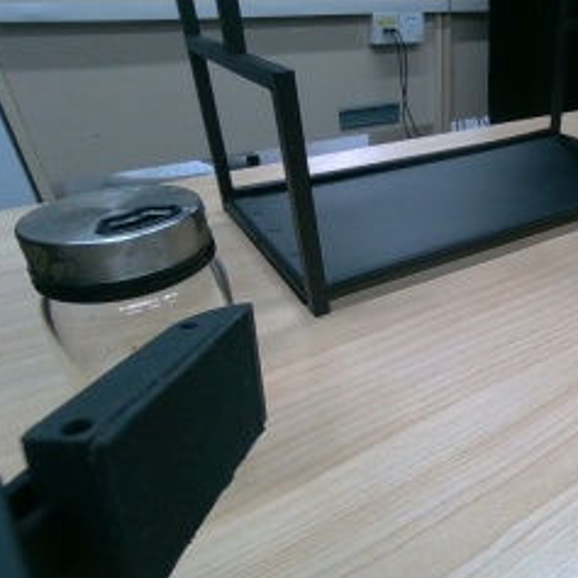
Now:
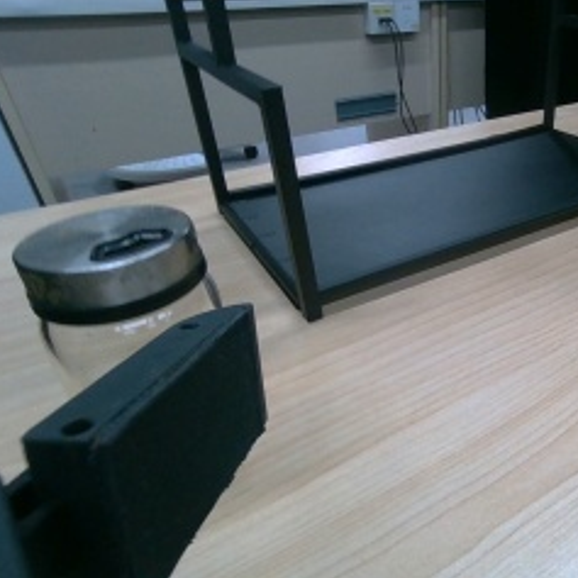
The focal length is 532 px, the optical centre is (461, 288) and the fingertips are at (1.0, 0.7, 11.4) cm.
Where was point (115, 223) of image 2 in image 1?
[122, 200]
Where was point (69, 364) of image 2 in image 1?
[71, 350]
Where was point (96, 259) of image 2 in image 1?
[102, 233]
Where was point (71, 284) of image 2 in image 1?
[76, 257]
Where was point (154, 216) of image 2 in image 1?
[162, 194]
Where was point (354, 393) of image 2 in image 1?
[363, 387]
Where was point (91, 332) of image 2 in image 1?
[94, 314]
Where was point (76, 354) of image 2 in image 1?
[79, 339]
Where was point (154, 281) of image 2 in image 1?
[162, 258]
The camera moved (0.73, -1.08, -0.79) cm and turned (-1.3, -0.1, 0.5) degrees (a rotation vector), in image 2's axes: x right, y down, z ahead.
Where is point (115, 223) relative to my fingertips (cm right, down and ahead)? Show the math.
Same point in image 1: (122, 200)
Lens distortion: small
With the camera's turn undone = (122, 200) rotated by (1.3, 0.1, -0.5) degrees = (121, 191)
Disparity in y = 191 - 223 = -32 px
Pixels from centre = 191 - 288 = -97 px
Depth = (focal length · move down - pixels from centre · move ahead) / disparity = (532 · (-1.08) - (-97) · (-0.79)) / (-32) = (-574.56 - 76.63) / (-32) = -651.19 / (-32) = 20.3 cm
Right of the camera = (x - centre x) · depth / focal length = (115 - 461) · 20.3 / 532 = -13.2 cm
Down from the camera = (y - centre y) · depth / focal length = (223 - 288) · 20.3 / 532 = -2.5 cm
Offset = (right, down, depth) - fingertips = (-13.2, -2.5, 20.3) - (1.0, 0.7, 11.4) = (-14.2, -3.2, 8.9) cm
Would closing now pinch that exact spot? no
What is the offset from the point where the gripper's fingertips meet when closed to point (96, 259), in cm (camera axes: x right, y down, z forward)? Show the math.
Same point in image 1: (102, 233)
Lens distortion: small
With the camera's turn undone = (102, 233) rotated by (1.3, 0.1, -0.5) degrees = (102, 224)
Disparity in y = 224 - 259 = -35 px
Pixels from centre = 224 - 288 = -64 px
Depth = (focal length · move down - pixels from centre · move ahead) / disparity = (532 · (-1.08) - (-64) · (-0.79)) / (-35) = (-574.56 - 50.56) / (-35) = -625.12 / (-35) = 17.9 cm
Right of the camera = (x - centre x) · depth / focal length = (96 - 461) · 17.9 / 532 = -12.3 cm
Down from the camera = (y - centre y) · depth / focal length = (259 - 288) · 17.9 / 532 = -1.0 cm
Offset = (right, down, depth) - fingertips = (-12.3, -1.0, 17.9) - (1.0, 0.7, 11.4) = (-13.3, -1.7, 6.5) cm
Would closing now pinch that exact spot? no
